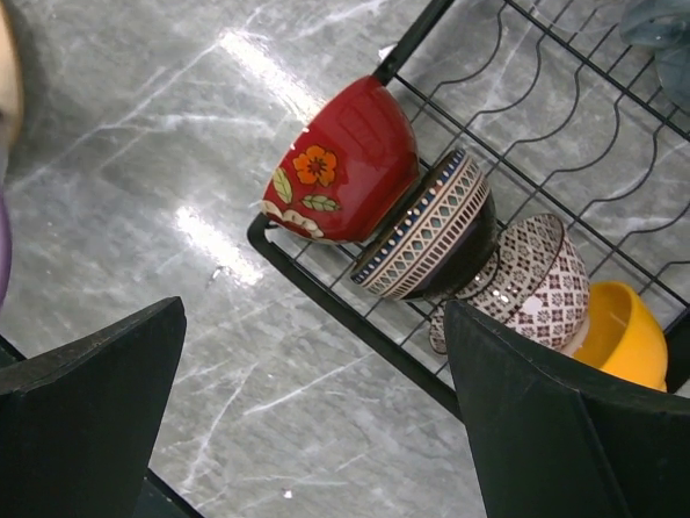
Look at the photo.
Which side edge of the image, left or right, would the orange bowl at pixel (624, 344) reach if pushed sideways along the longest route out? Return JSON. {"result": "left"}
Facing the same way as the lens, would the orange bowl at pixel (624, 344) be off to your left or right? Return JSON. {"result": "right"}
